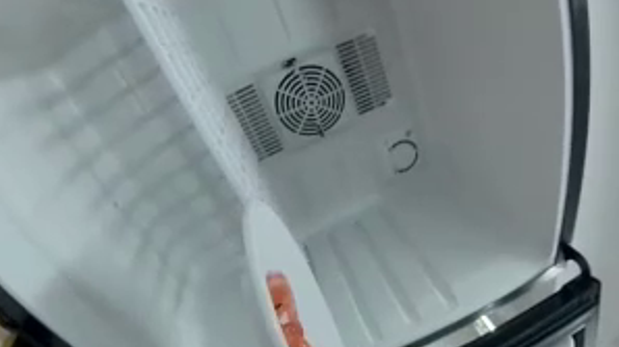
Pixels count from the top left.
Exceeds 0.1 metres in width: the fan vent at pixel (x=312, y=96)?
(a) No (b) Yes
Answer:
(a)
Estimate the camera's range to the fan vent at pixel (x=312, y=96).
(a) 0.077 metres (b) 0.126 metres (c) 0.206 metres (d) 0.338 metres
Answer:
(d)
